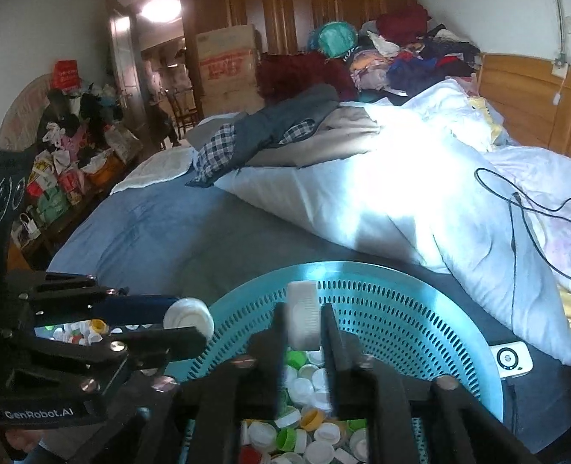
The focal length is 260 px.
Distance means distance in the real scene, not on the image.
pixel (266, 30) / pixel (104, 357) distance: 2.248 m
distance from camera to pixel (104, 357): 0.080 m
camera depth of pixel (266, 30): 1.618 m
